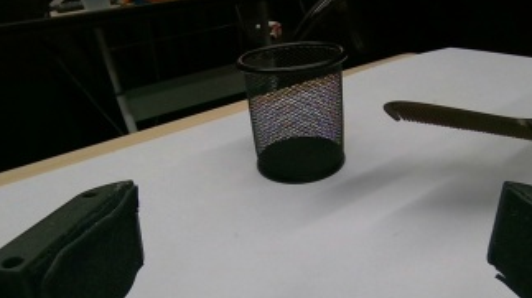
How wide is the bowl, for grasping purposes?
not in frame

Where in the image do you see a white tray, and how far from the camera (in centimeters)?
white tray not visible

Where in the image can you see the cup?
(295, 111)

